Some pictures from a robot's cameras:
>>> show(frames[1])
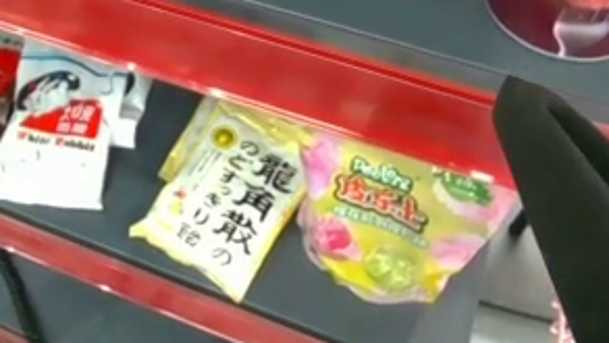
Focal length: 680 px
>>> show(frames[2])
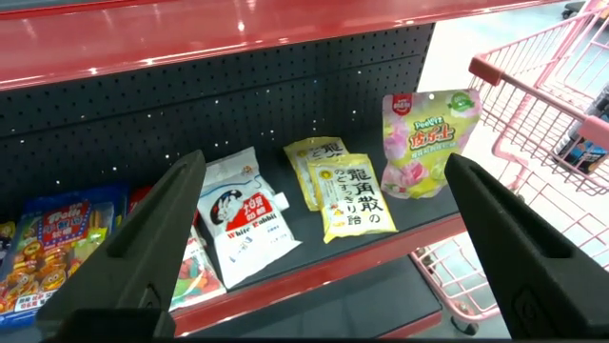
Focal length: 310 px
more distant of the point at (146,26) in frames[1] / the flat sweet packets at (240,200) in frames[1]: the flat sweet packets at (240,200) in frames[1]
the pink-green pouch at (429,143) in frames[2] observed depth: 54.6 centimetres
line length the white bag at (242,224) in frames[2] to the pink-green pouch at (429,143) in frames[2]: 35.4 centimetres
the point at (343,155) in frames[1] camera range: 57.2 centimetres
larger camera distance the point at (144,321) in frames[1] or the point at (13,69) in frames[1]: the point at (144,321) in frames[1]
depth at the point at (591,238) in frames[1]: 10.6 centimetres
